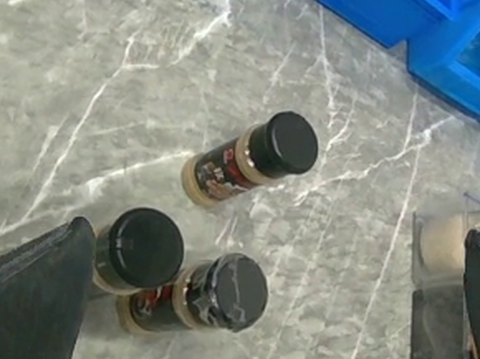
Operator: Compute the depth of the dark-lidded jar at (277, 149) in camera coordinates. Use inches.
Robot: 15.6 in
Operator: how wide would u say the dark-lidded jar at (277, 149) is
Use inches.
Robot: 1.3 in
